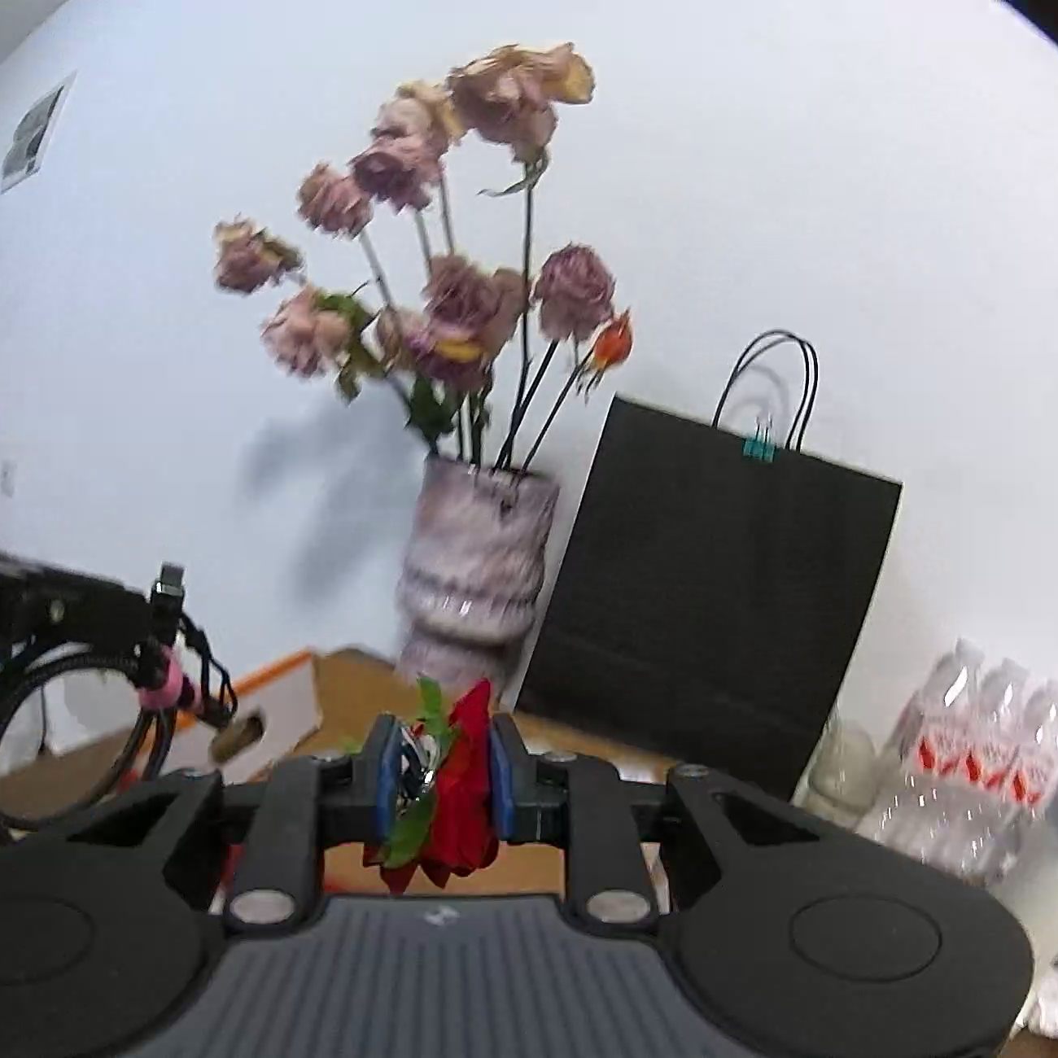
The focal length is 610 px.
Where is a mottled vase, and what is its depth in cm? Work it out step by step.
Position in the image: (475, 553)
Edge pixels: (404, 563), (538, 591)
Apparent size = √((538 - 404)² + (591 - 563)²) = 137 px
Physical size ≈ 11.8 cm
Distance = focal length × physical size / apparent size = 610 × 11.8 / 137 = 52.5 cm
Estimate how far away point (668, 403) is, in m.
0.51
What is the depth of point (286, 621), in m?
0.77
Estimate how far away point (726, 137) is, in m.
0.43
